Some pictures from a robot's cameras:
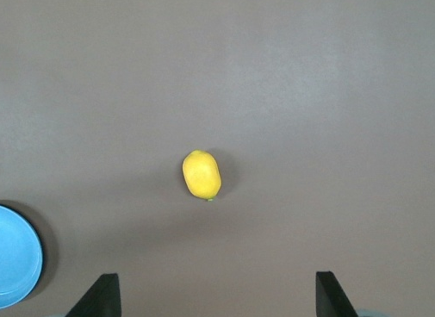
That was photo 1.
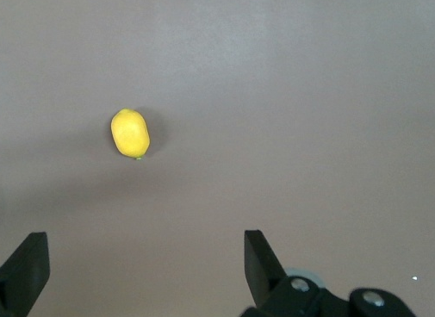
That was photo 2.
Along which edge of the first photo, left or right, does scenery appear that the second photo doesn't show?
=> Left.
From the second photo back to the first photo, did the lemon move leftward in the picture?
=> No.
